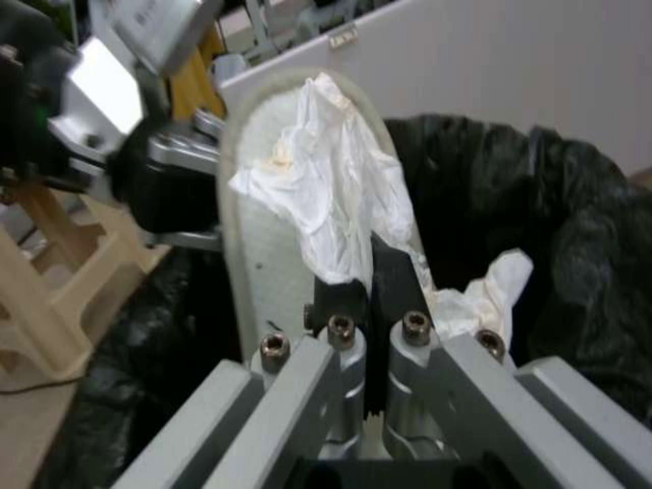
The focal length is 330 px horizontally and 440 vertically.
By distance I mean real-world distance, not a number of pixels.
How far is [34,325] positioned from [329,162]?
106.5cm

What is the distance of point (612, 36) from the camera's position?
58.1 centimetres

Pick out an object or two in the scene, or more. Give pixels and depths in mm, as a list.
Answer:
- tissue (339, 197): 115 mm

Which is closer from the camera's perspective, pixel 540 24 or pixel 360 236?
pixel 360 236

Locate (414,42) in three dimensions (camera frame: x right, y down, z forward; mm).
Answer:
(150, -254, 553)

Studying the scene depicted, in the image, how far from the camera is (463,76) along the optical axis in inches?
22.94

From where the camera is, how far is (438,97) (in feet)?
1.946

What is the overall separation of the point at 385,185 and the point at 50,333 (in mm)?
1065

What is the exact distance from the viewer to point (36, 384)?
2.959 ft

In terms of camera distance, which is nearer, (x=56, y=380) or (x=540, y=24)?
(x=540, y=24)

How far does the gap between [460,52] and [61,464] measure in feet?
2.084

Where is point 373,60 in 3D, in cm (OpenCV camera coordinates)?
(8.2, -23.3, 55.8)

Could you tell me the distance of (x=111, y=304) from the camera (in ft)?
3.293

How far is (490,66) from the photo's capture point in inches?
22.83

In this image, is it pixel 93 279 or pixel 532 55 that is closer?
pixel 532 55

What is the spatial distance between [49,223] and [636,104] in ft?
5.463

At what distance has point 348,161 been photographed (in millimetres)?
118

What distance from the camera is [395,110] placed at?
1.939ft
